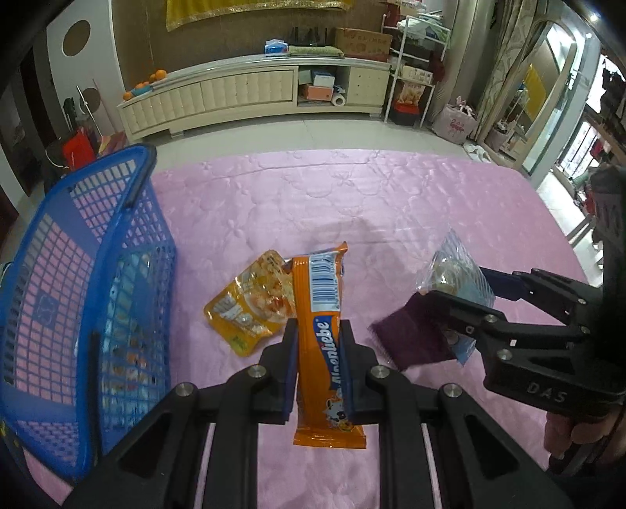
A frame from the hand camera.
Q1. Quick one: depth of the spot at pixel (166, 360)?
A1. about 17.1 cm

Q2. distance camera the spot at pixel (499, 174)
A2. about 39.6 cm

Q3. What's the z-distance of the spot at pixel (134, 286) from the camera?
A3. about 12.7 cm

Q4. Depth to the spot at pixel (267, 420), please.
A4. about 6.3 cm

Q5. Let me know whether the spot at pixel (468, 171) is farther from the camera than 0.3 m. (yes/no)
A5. yes

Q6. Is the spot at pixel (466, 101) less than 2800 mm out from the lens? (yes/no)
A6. yes

